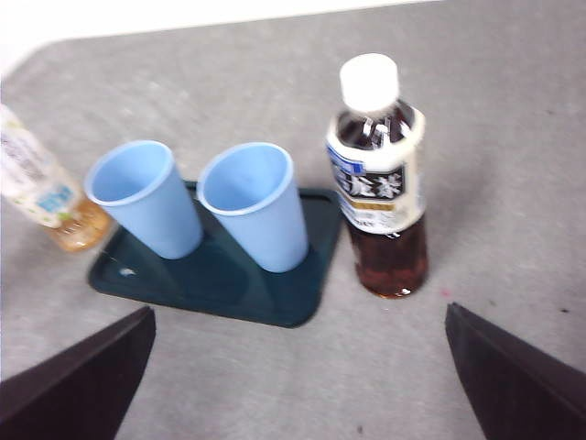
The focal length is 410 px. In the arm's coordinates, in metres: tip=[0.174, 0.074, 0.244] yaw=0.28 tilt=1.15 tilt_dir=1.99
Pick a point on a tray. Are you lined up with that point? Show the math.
Tray: pixel (215, 275)
Going straight down, the gripper lands: below the image
Gap right in the image: about -0.151 m
Gap up in the image: about 0.186 m
Image right, in the arm's axes = (cos(yaw), sin(yaw)) = (cos(0.28), sin(0.28)) = (0.961, 0.276)
Image up, in the arm's axes = (-sin(yaw), cos(yaw)) = (-0.276, 0.961)
Move = gap right * image right + gap up * image up = -0.151 * (0.961, 0.276) + 0.186 * (-0.276, 0.961) = (-0.196, 0.137) m
Target = tip + move = (0.174, 0.074) + (-0.196, 0.137) = (-0.022, 0.211) m
Length of the move = sqrt((-0.196)^2 + 0.137^2) = 0.239 m
Lined up (within 0.02 m)? 0.239 >= 0.02, so no
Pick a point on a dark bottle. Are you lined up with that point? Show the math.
Dark bottle: pixel (380, 174)
Going straight down, the gripper lands: below the image
Gap right in the image: about 0.030 m
Gap up in the image: about 0.126 m
Image right, in the arm's axes = (cos(yaw), sin(yaw)) = (cos(0.28), sin(0.28)) = (0.961, 0.276)
Image up, in the arm's axes = (-sin(yaw), cos(yaw)) = (-0.276, 0.961)
Move = gap right * image right + gap up * image up = 0.030 * (0.961, 0.276) + 0.126 * (-0.276, 0.961) = (-0.006, 0.129) m
Target = tip + move = (0.174, 0.074) + (-0.006, 0.129) = (0.168, 0.203) m
Length of the move = sqrt((-0.006)^2 + 0.129^2) = 0.129 m
Lined up (within 0.02 m)? 0.129 >= 0.02, so no
